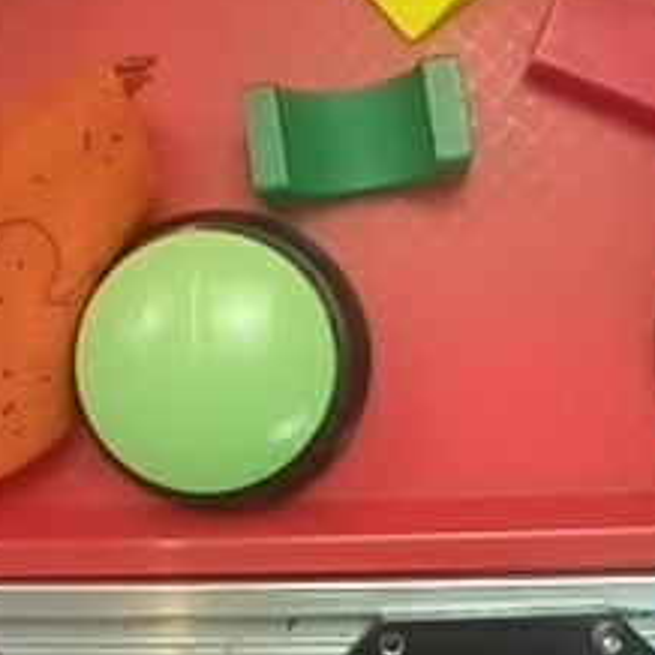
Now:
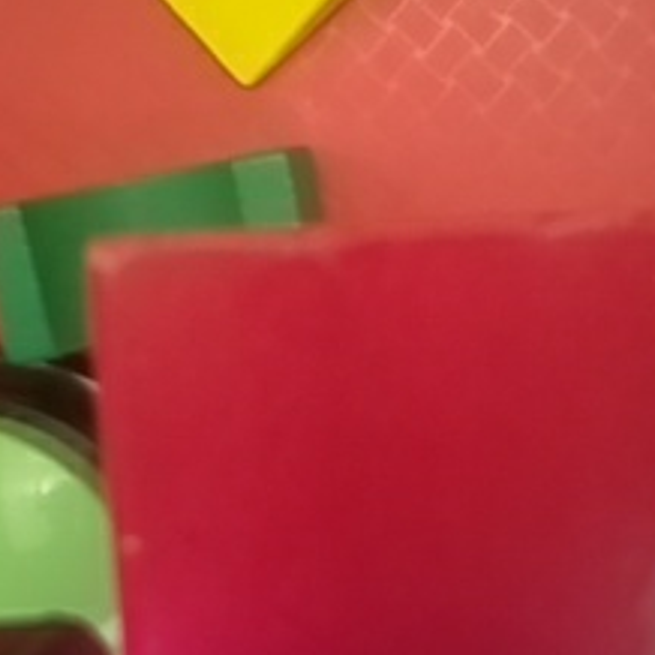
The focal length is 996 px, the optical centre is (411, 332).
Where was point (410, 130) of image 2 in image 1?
[519, 75]
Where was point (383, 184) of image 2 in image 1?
[499, 110]
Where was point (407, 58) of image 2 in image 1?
[518, 29]
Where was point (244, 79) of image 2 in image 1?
[410, 35]
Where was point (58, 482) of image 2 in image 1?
[282, 273]
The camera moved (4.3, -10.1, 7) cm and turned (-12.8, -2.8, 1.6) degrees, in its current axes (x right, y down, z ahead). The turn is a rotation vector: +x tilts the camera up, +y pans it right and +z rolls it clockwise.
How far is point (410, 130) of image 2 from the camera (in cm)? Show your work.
In image 1: (519, 75)
Lens distortion: small
Without the rotation = (519, 75) rotated by (12.8, 2.8, -1.6) degrees = (570, -188)
Disparity in y = -188 − 130 = -318 px
Pixels from centre = -188 − 332 = -520 px
Depth = (focal length × move down − pixels from centre × move ahead) ÷ disparity = (996 × (-10.1) − (-520) × 7) ÷ (-318) = (-10059.6 − (-3640)) ÷ (-318) = -6419.6 ÷ (-318) = 20.2 cm
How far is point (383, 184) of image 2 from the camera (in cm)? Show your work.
In image 1: (499, 110)
Lens distortion: small
Without the rotation = (499, 110) rotated by (12.8, 2.8, -1.6) degrees = (548, -146)
Disparity in y = -146 − 184 = -330 px
Pixels from centre = -146 − 332 = -478 px
Depth = (focal length × move down − pixels from centre × move ahead) ÷ disparity = (996 × (-10.1) − (-478) × 7) ÷ (-330) = (-10059.6 − (-3346)) ÷ (-330) = -6713.6 ÷ (-330) = 20.3 cm
